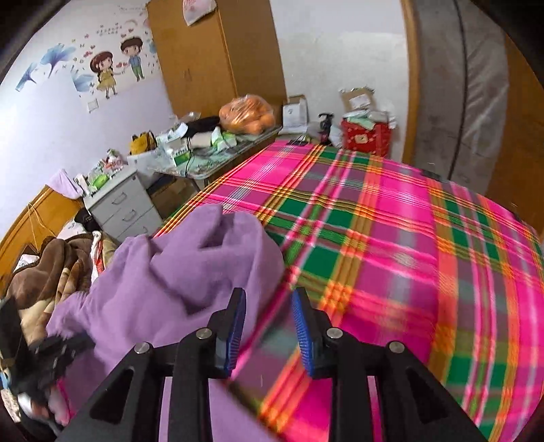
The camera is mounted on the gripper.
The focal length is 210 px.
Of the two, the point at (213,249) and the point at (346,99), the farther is the point at (346,99).
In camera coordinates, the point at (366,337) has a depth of 16.5 cm.
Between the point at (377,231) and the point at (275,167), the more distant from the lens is the point at (275,167).
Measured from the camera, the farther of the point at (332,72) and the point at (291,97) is the point at (291,97).
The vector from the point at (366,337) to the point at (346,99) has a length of 140.2 cm.
